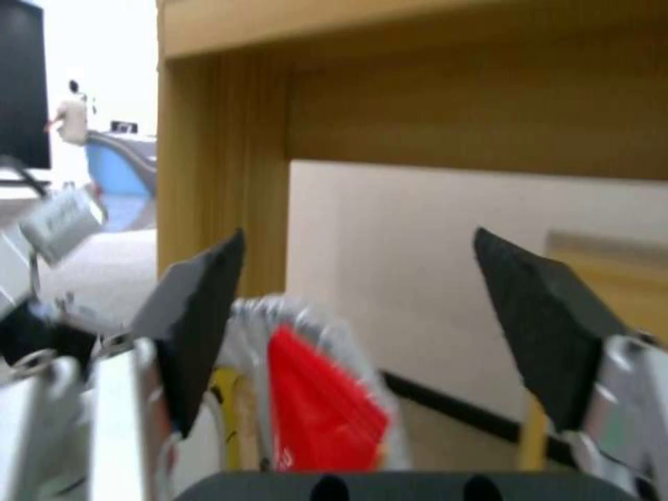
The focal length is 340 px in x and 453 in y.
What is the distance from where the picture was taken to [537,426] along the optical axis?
1.260 feet
